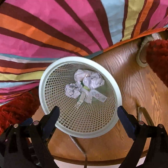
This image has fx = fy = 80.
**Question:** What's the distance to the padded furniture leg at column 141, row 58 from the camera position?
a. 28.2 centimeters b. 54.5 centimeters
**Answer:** a.

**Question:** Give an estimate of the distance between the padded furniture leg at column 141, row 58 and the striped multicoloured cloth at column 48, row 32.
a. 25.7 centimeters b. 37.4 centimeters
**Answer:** b.

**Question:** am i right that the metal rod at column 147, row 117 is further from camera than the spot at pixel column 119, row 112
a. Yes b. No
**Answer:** a.

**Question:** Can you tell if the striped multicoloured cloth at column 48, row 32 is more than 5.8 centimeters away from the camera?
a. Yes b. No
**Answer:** a.

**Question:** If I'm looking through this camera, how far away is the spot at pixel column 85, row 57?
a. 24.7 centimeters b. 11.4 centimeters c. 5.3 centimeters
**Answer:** a.

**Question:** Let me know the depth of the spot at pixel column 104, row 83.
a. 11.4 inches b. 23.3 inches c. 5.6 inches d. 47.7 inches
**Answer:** a.

